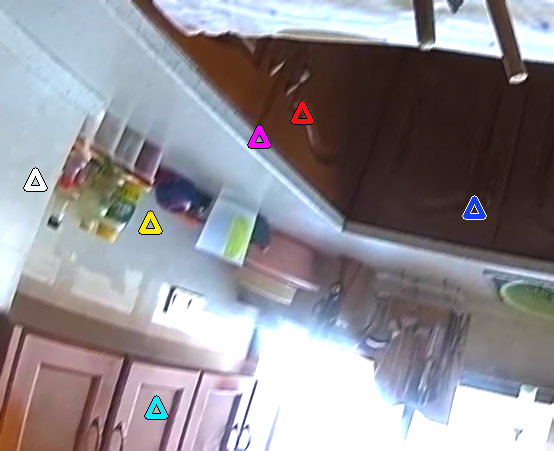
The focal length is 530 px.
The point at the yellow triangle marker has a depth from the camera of 148.3 cm.
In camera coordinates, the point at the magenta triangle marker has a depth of 90.6 cm.
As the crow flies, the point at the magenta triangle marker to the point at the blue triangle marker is 53.8 cm.
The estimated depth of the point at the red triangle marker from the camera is 100.3 cm.
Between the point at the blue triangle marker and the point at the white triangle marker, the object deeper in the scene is the point at the blue triangle marker.
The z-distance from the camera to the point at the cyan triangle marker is 124.5 cm.
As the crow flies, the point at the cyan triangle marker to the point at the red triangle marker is 79.1 cm.
